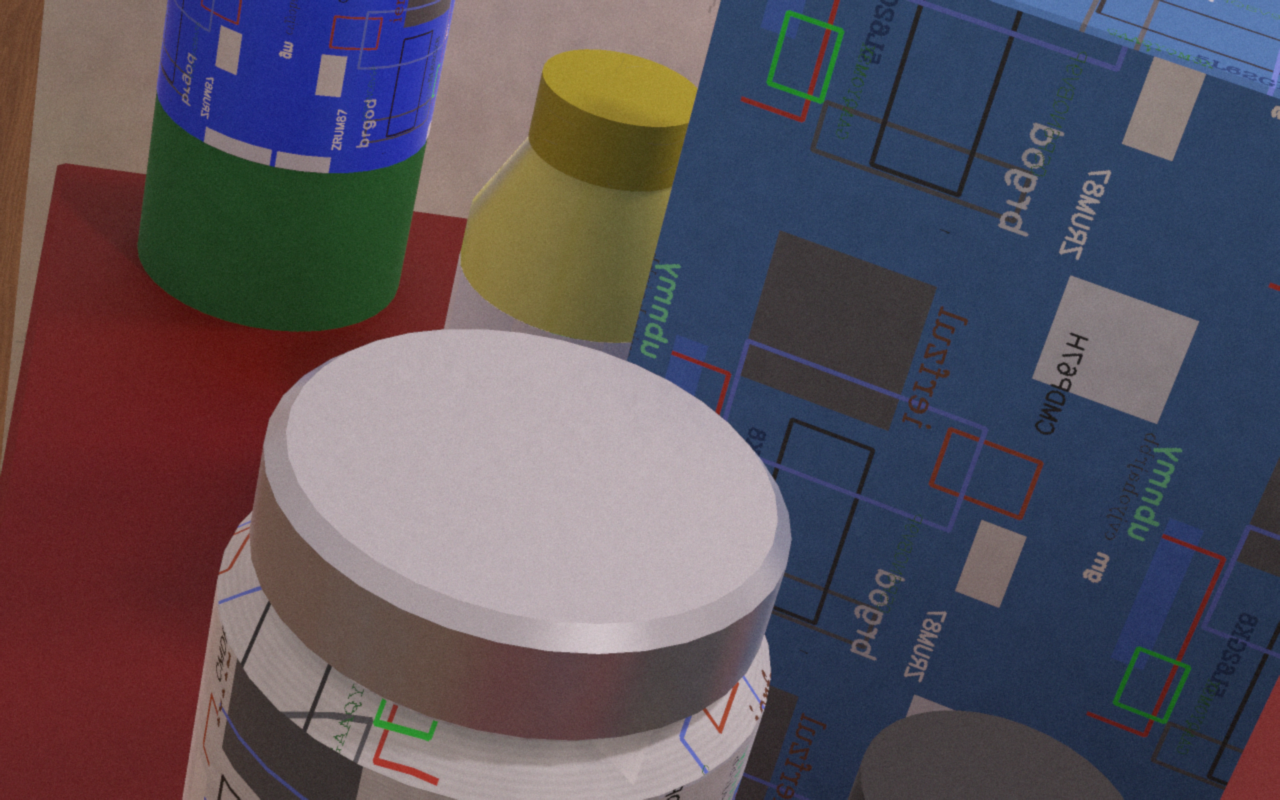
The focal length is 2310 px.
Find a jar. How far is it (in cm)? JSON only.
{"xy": [491, 585], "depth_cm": 22.1}
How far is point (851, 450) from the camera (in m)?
0.329
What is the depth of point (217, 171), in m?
0.490
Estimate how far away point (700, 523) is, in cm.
23.8
